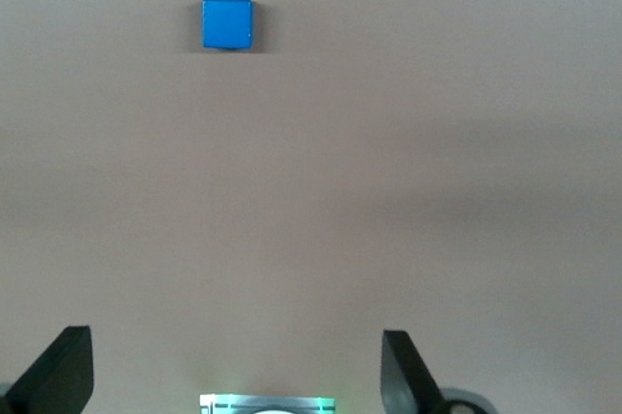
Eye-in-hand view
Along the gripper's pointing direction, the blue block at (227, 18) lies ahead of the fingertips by 369 mm.
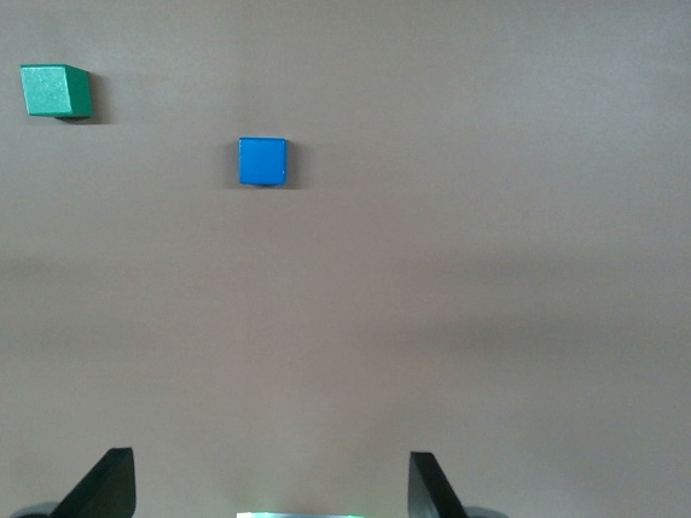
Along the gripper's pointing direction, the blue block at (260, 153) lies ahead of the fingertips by 368 mm.
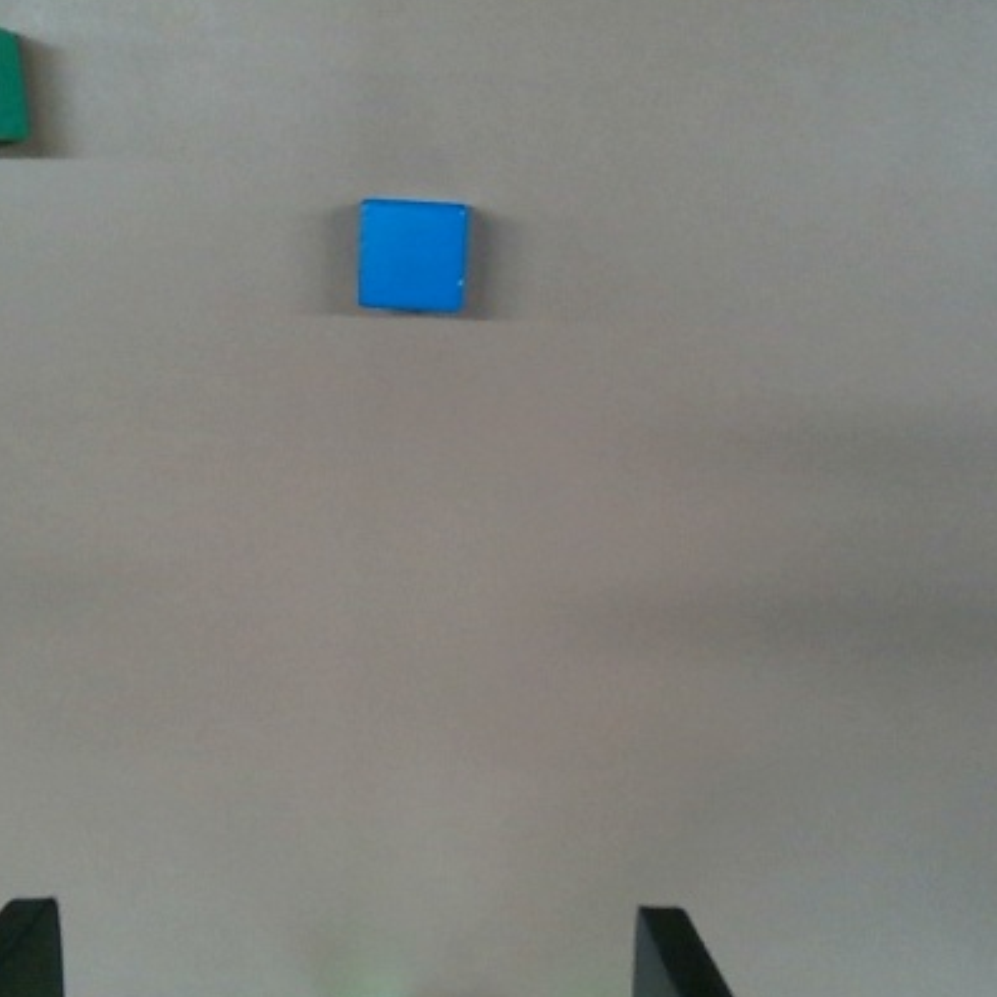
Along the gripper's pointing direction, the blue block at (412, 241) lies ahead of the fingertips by 323 mm.
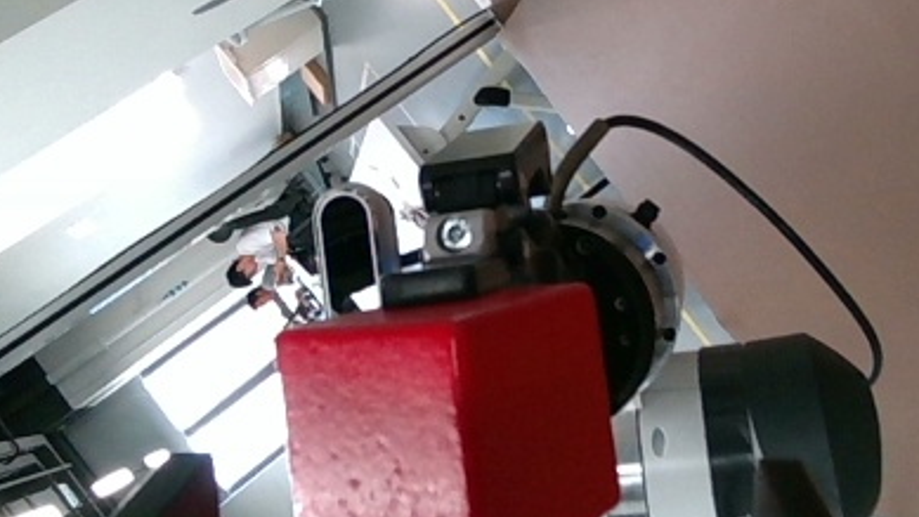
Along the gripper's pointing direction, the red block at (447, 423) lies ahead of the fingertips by 9 mm.
